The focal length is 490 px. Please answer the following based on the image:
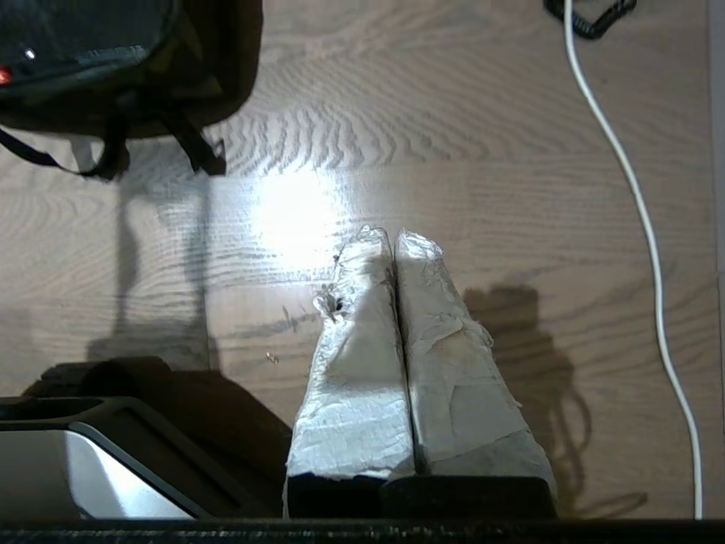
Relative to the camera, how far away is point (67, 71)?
0.421 metres

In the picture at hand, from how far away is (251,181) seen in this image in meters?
0.575

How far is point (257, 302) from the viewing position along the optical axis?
58.0 centimetres

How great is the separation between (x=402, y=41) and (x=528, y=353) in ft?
1.273

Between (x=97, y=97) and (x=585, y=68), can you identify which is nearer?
(x=97, y=97)

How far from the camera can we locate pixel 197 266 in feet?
1.906

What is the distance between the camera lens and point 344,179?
0.571 metres

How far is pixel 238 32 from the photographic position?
1.852 feet

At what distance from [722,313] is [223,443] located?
0.599 m

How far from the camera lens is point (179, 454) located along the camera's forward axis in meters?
0.386

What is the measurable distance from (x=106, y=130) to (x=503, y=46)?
1.557 ft

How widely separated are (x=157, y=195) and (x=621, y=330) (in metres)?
0.567

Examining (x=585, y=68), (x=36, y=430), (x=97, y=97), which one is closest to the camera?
(x=36, y=430)

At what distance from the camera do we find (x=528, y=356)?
0.570 m

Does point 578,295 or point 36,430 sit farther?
point 578,295

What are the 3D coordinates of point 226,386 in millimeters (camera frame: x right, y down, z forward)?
(-165, 138, 585)

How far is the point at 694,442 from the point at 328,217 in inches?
19.71

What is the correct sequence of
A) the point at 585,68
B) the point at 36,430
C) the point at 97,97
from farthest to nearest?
the point at 585,68, the point at 97,97, the point at 36,430

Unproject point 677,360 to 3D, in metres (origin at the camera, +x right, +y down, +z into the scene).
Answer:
(0.362, 0.101, 0.566)

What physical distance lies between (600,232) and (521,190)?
100 millimetres

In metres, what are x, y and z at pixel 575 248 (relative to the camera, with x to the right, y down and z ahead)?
(0.241, -0.026, 0.561)

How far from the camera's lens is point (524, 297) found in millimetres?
566

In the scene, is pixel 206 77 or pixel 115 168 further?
pixel 115 168
